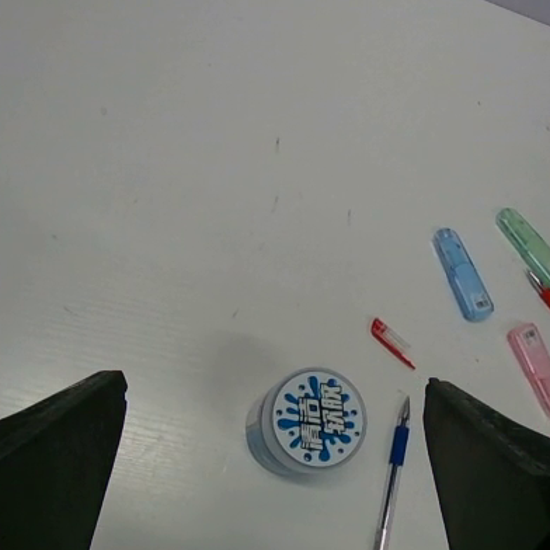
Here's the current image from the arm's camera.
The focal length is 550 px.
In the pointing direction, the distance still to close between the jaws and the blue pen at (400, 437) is 11.8 cm.
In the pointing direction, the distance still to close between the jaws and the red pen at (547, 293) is 25.6 cm.
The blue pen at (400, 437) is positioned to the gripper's right.
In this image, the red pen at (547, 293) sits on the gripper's right.
